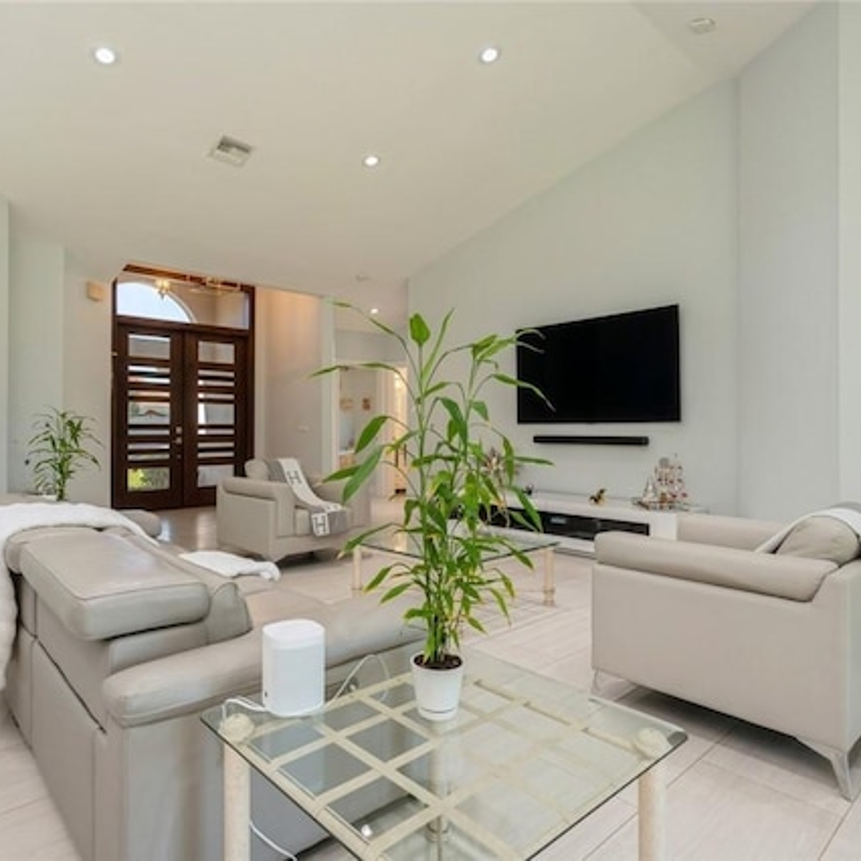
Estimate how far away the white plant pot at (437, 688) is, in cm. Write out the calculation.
Edge pixels: (416, 655), (447, 720)
True span: about 15.4 cm
Apparent span = sqrt((447 - 416)^2 + (720 - 655)^2) = 72 px
Focal length: about 600 px
Distance from the camera = focal length * true span / apparent span = 600 * 15.4 / 72 = 128.3 cm
